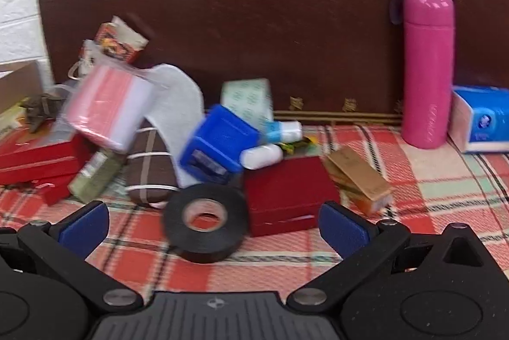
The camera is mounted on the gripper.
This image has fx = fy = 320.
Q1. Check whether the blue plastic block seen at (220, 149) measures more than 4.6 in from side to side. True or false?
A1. false

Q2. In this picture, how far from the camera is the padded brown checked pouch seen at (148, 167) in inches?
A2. 12.7

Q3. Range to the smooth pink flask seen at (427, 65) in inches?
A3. 12.1

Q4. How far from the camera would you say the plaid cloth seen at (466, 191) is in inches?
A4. 10.4

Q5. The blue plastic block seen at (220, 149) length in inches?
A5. 2.9

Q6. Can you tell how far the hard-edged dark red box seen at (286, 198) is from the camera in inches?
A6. 10.5

